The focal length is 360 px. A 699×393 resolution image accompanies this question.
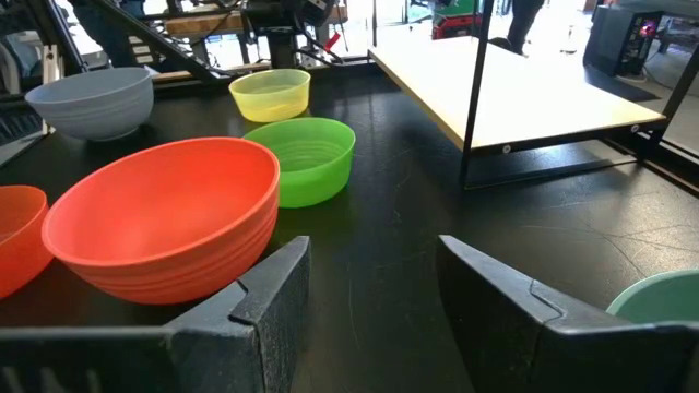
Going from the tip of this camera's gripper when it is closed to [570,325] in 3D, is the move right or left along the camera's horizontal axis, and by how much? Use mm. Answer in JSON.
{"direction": "right", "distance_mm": 26}

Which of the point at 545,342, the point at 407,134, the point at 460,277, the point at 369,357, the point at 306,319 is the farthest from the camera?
the point at 407,134

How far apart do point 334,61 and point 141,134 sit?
35.9 centimetres

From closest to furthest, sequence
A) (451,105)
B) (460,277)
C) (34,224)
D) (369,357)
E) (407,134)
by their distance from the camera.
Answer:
(460,277)
(369,357)
(34,224)
(451,105)
(407,134)

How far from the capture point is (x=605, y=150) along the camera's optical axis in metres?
0.383

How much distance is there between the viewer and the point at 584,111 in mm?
356

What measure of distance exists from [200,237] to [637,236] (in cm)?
34.7

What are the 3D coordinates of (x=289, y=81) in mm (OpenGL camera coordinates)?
(-92, 180, -559)

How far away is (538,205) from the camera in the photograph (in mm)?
313

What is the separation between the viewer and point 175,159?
30.3 centimetres

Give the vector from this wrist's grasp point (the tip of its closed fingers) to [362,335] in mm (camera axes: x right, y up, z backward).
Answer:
(-3, -67, -109)

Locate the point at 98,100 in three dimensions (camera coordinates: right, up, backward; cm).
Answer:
(-30.9, 11.8, -43.7)

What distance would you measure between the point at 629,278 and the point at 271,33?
0.606m

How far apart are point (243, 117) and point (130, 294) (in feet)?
1.254

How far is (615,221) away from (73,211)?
1.346 ft

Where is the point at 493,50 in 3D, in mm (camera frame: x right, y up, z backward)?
(236, 238, -581)

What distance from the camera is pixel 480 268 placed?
8.3 cm

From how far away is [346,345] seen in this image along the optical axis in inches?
8.41

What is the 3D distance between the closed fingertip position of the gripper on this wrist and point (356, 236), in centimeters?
18.8

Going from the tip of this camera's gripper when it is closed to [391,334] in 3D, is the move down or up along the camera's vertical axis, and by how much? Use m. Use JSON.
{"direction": "down", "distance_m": 0.066}

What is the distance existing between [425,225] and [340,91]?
0.380 m

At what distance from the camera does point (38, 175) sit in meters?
0.434

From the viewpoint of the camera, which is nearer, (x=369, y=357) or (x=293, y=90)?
(x=369, y=357)

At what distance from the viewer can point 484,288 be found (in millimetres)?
78

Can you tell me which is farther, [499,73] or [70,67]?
[70,67]

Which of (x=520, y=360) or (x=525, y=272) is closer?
(x=520, y=360)

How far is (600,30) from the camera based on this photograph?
2734mm
